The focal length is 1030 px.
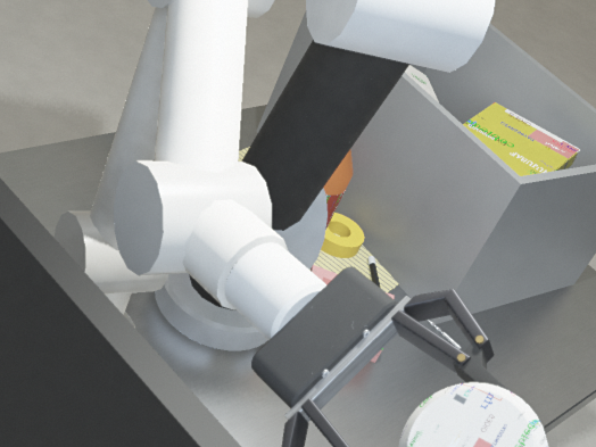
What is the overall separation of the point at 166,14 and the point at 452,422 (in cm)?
40.9

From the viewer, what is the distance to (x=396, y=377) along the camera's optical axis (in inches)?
45.36

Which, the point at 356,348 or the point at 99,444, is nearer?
the point at 99,444

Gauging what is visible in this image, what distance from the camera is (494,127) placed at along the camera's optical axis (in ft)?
4.509

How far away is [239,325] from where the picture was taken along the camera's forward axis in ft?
3.504

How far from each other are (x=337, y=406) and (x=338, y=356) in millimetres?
487

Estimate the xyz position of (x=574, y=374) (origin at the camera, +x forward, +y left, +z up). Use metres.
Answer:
(1.283, -0.346, -0.189)

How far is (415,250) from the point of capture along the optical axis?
4.156 ft

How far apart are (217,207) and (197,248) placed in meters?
0.031

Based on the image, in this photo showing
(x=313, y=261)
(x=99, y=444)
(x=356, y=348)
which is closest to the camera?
(x=99, y=444)

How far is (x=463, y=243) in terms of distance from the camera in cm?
120.9

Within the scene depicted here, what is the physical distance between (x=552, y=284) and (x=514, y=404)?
92.4 centimetres

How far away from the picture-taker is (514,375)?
1235mm

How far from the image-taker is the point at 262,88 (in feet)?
9.600

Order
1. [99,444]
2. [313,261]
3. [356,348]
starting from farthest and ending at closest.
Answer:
[313,261]
[356,348]
[99,444]

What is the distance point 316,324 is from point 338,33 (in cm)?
27.4

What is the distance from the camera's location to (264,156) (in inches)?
37.73

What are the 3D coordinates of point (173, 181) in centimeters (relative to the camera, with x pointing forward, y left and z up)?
(67.0, 8.1, 2.7)

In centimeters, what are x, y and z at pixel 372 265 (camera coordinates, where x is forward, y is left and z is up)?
(129.0, -9.4, -5.3)

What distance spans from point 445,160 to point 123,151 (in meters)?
0.484

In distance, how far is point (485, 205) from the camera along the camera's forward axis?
117.8cm
